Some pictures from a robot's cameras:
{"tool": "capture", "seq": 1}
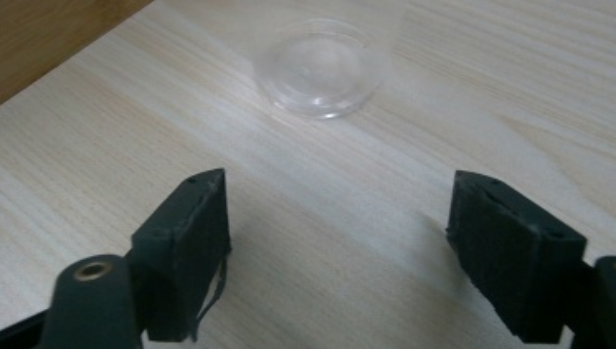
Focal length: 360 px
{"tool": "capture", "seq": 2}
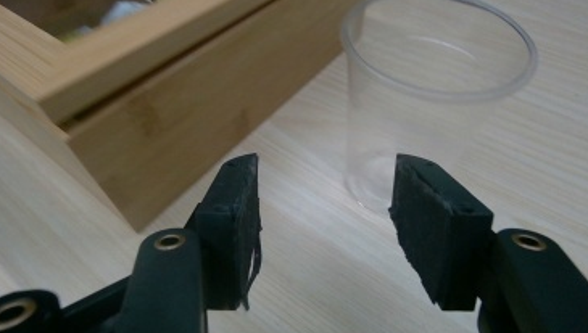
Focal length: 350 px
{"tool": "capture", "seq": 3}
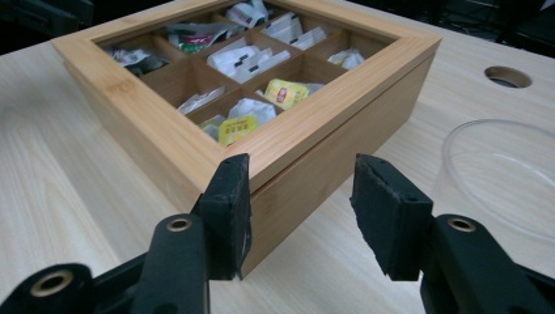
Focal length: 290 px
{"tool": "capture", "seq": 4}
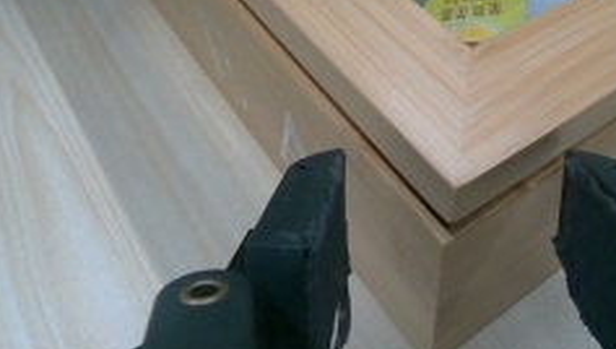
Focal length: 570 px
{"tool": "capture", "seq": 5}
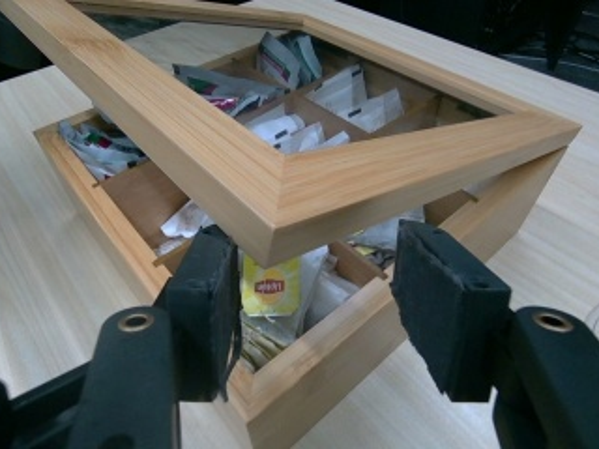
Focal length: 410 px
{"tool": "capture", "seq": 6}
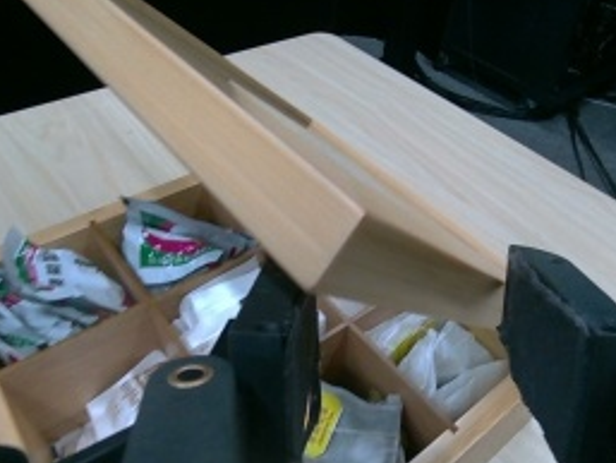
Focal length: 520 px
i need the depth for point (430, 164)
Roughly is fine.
about 47 cm
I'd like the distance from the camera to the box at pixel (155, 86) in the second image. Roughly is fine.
about 15 cm
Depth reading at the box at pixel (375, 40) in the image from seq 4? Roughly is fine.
about 11 cm
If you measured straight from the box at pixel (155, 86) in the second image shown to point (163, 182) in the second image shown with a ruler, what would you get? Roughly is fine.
about 5 cm
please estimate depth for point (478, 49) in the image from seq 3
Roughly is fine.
about 39 cm
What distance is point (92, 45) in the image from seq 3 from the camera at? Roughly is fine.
about 23 cm
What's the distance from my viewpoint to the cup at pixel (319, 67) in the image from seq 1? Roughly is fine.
about 14 cm
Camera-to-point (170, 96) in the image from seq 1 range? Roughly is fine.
about 13 cm
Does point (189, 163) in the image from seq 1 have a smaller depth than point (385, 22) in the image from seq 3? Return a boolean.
true
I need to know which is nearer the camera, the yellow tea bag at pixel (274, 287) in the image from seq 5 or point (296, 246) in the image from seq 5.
point (296, 246) in the image from seq 5
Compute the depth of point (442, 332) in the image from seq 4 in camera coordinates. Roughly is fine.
about 14 cm
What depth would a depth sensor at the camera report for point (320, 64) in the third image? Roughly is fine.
about 23 cm
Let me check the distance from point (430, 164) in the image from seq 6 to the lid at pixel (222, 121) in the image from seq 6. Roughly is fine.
about 42 cm
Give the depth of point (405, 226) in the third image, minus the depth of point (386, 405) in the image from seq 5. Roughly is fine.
-14 cm
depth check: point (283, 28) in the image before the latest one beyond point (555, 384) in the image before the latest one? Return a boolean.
true
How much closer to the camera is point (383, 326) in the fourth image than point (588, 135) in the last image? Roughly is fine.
150 cm
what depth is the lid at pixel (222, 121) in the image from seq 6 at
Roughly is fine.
about 8 cm
